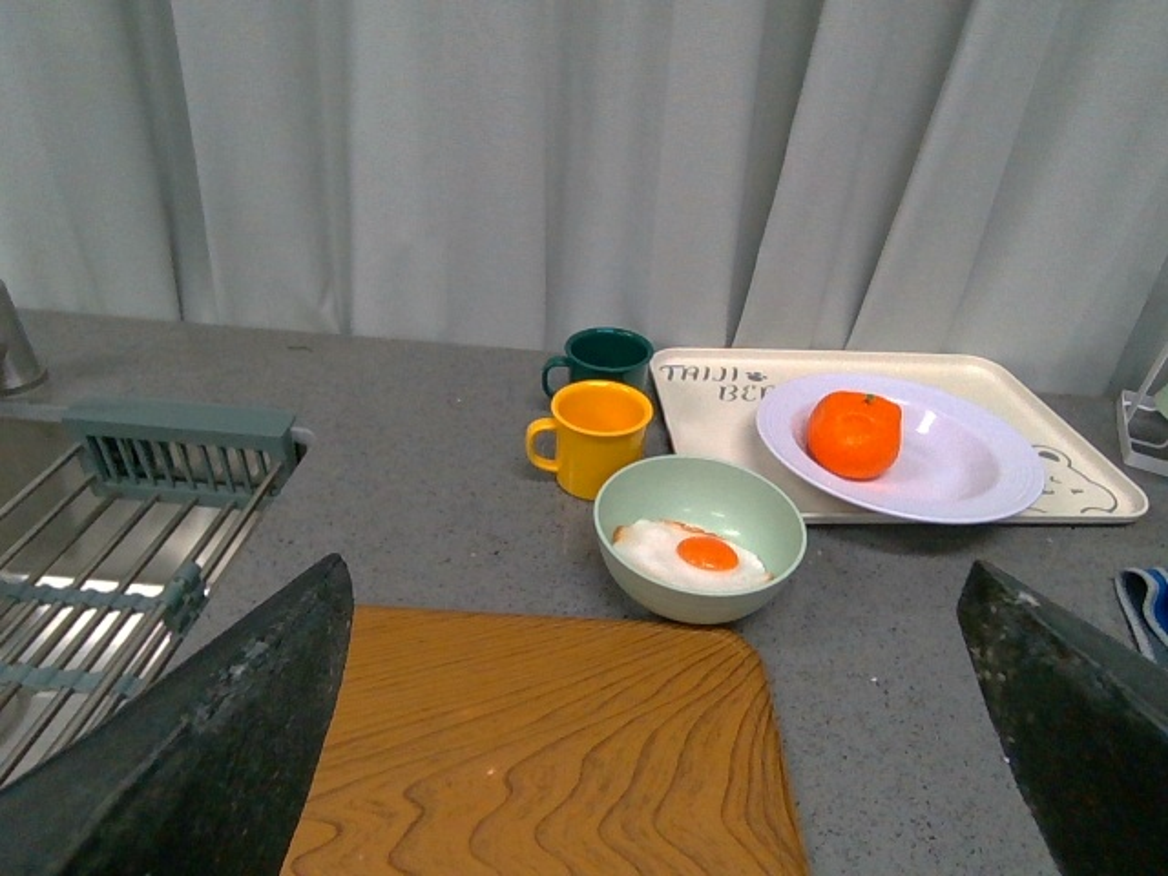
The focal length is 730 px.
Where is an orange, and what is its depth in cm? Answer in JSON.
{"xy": [856, 437], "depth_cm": 56.6}
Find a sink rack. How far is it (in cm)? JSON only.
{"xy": [110, 530], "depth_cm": 60.6}
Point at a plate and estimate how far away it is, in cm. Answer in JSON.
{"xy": [968, 475], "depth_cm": 60.6}
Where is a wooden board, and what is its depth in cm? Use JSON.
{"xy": [550, 749], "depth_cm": 37.1}
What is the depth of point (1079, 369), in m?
0.745
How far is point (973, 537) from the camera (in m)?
0.553
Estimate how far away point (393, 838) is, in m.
0.329
